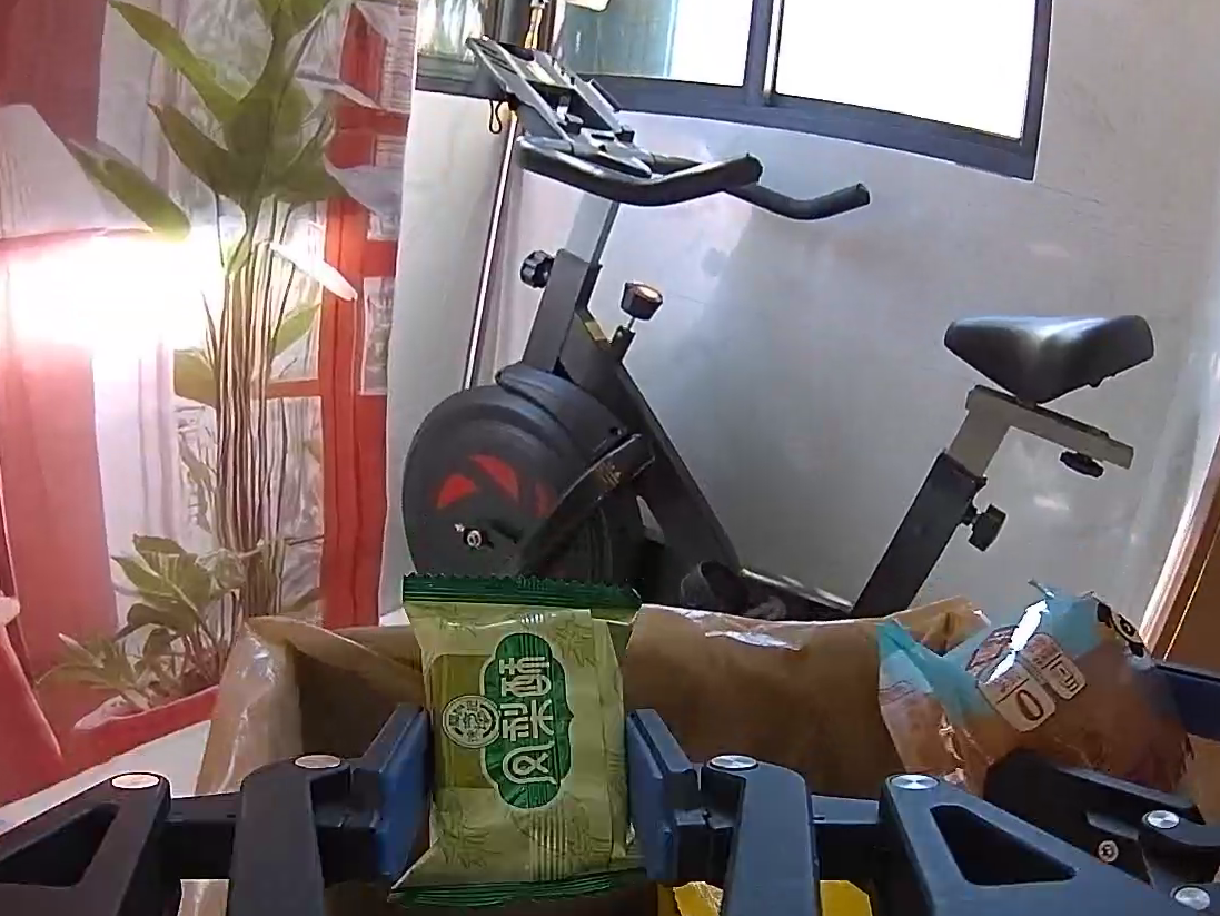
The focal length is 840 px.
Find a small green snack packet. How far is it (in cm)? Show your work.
Location: (523, 678)
Opposite edges: (515, 898), (519, 577)
Apparent size = √((519 − 515)² + (898 − 577)²) = 321 px
Real size ≈ 5.5 cm
Distance from the camera = focal length × real size ÷ apparent size = 840 × 5.5 ÷ 321 = 14.4 cm
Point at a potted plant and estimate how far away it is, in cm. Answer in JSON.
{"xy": [158, 672], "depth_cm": 89.9}
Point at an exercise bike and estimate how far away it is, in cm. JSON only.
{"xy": [553, 466], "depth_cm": 120.4}
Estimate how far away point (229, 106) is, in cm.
71.2
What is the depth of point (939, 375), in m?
1.064
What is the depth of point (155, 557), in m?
0.851
